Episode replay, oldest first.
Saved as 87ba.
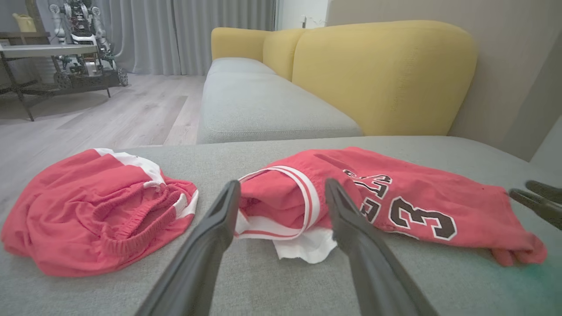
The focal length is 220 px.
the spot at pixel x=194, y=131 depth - 1.42 meters
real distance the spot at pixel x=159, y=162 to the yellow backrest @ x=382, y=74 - 0.71 meters
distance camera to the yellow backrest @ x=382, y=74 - 0.71 meters
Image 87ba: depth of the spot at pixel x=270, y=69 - 1.90 meters
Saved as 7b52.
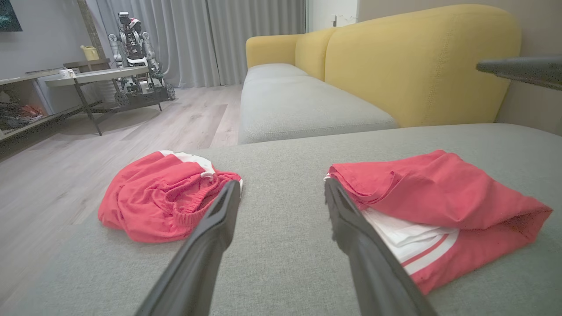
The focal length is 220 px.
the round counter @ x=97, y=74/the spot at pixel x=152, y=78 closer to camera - the round counter @ x=97, y=74
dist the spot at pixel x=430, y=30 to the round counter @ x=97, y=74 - 2.15 meters
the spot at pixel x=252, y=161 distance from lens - 0.42 meters
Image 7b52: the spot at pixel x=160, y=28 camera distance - 3.16 meters
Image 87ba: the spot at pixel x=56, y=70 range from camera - 2.09 meters
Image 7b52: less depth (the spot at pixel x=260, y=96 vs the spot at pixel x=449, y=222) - the spot at pixel x=449, y=222
